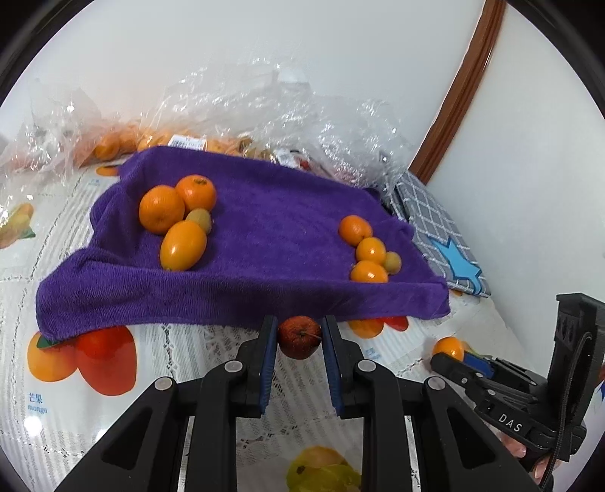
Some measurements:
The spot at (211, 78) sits 26 cm from the camera.
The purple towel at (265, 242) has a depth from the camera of 22 cm.
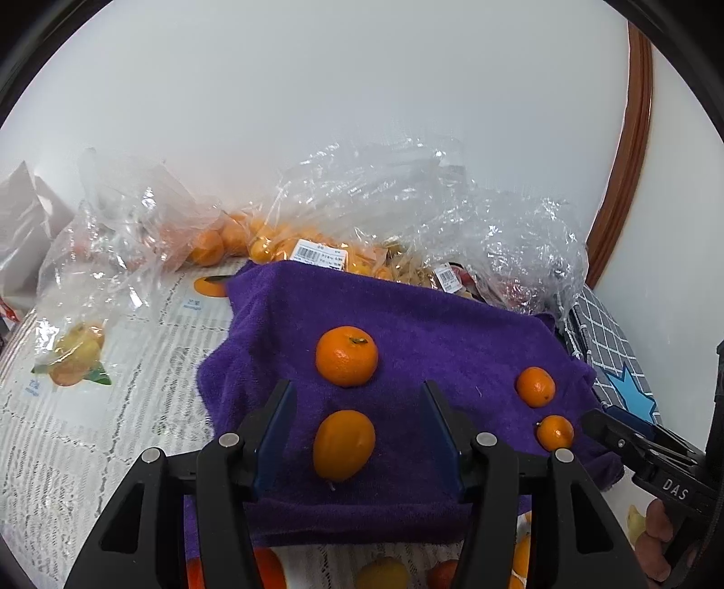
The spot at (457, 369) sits 24 cm from the camera.
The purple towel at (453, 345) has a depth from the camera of 27 cm.
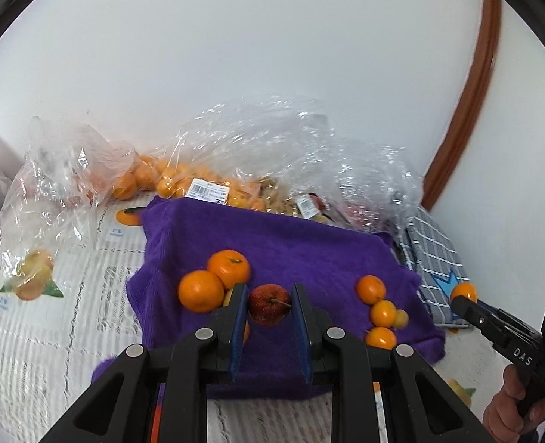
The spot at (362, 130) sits 46 cm from the camera.
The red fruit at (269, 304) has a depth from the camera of 10 cm.
